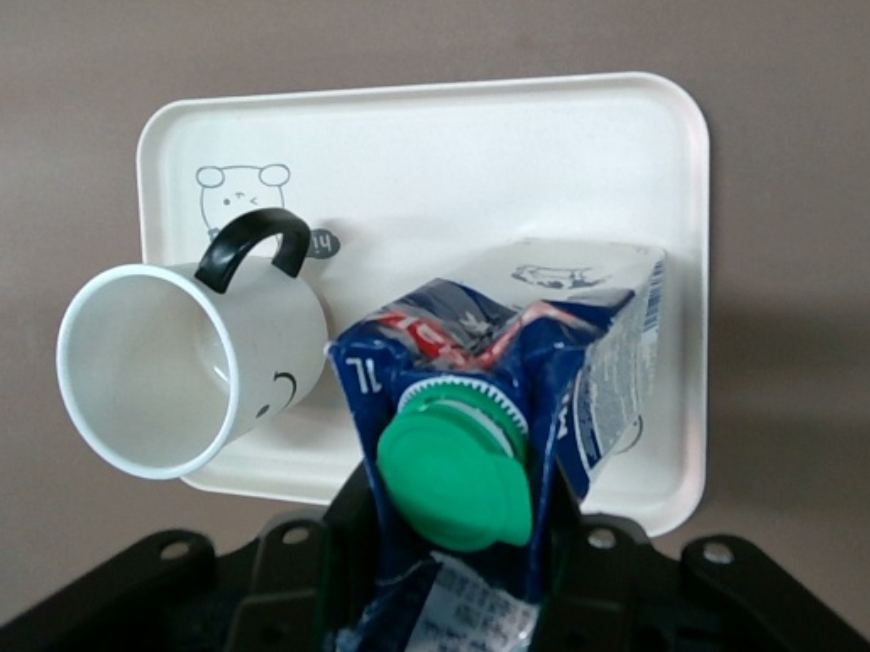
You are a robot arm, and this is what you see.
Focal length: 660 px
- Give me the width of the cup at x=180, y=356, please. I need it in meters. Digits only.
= 0.079
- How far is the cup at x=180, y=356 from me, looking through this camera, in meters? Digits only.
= 0.348
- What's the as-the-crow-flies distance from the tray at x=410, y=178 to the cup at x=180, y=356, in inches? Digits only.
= 6.2
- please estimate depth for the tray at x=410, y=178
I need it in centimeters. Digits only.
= 33.4
